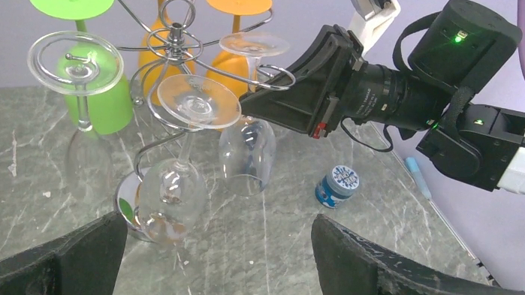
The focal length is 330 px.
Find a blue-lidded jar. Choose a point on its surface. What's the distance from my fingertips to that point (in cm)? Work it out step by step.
Where the fingertips would meet: pixel (218, 218), depth ≈ 14.9 cm
Blue-lidded jar: pixel (337, 185), depth ≈ 62.0 cm
Ahead = object depth - fingertip depth = 62.0 - 14.9 = 47.1 cm
Right of the fingertips ≈ 20.8 cm
Down from the fingertips ≈ -0.6 cm
Straight-line distance = √(ahead² + right² + down²) = √(47.1² + 20.8² + (-0.6)²) = 51.5 cm
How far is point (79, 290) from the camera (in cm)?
10.4
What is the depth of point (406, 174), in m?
0.79
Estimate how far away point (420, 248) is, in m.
0.67
